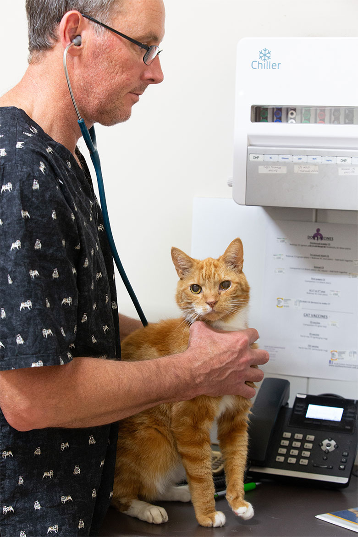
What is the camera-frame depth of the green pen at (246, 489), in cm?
122.7
